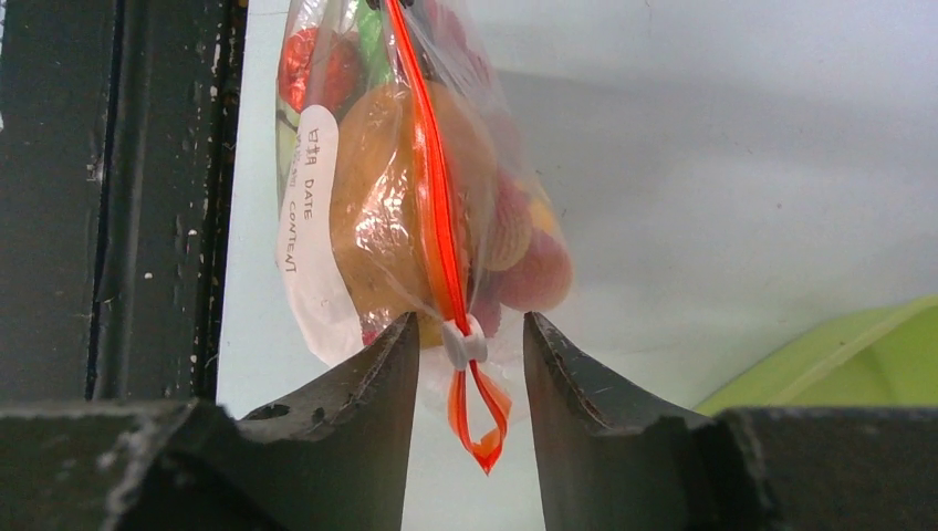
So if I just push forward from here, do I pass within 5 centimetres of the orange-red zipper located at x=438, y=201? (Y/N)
Y
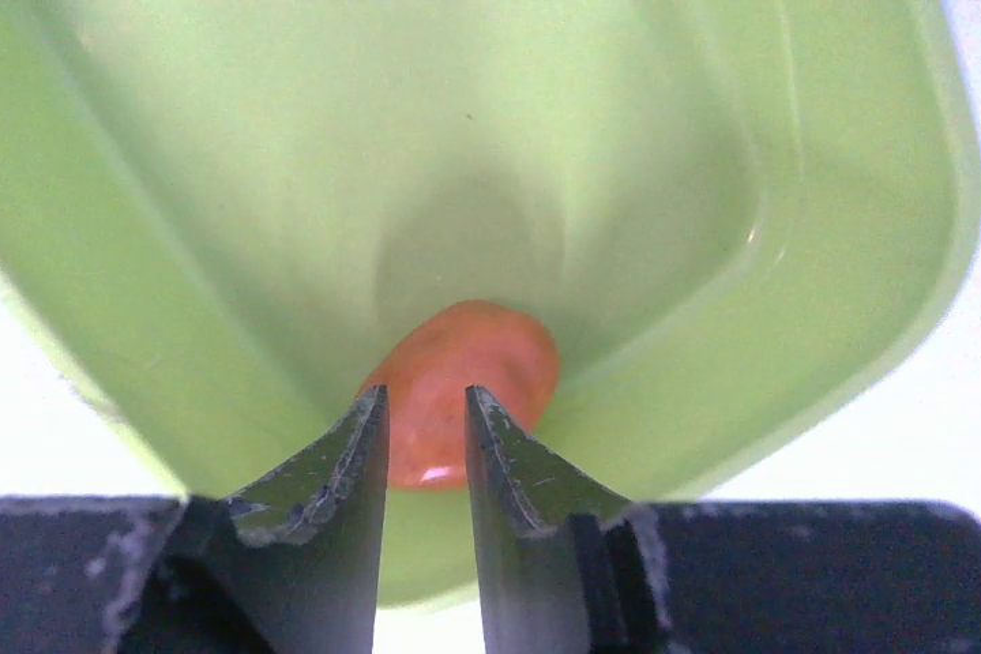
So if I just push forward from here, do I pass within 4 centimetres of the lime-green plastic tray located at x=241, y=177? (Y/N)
N
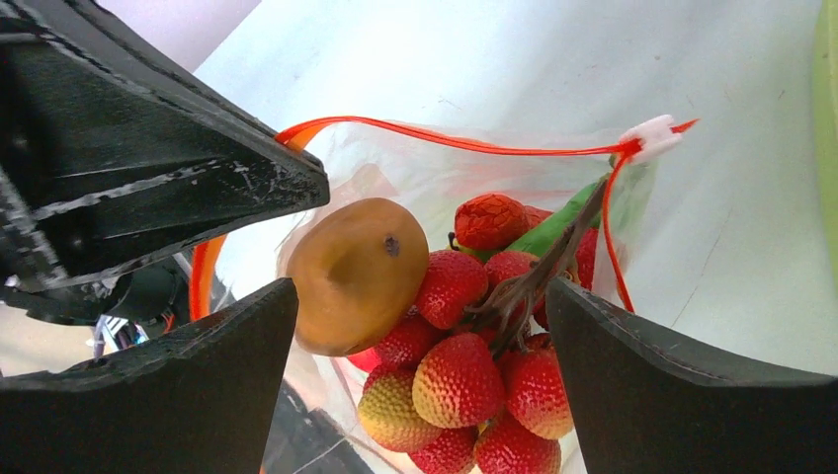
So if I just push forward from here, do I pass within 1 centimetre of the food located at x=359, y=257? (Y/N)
N
